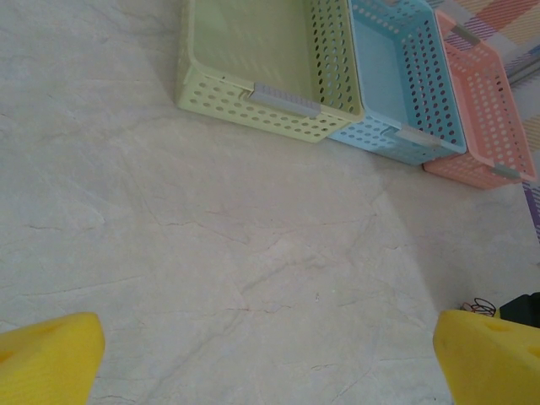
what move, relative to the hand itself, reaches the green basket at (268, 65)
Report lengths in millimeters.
Estimate: 5 millimetres right, 45 millimetres up and 413 millimetres forward.
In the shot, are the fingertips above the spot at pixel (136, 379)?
Yes.
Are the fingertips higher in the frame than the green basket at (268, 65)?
No.
